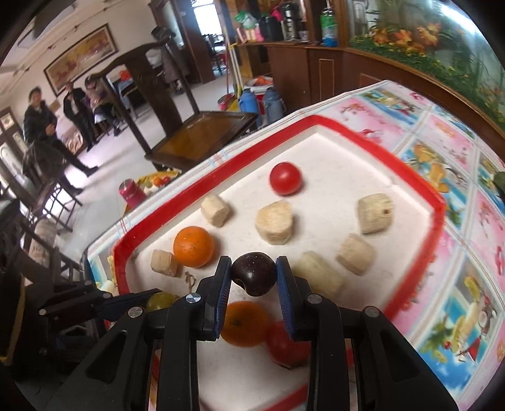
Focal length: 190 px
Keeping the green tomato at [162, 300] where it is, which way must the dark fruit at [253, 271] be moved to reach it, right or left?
left
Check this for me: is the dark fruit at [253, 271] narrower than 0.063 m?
Yes
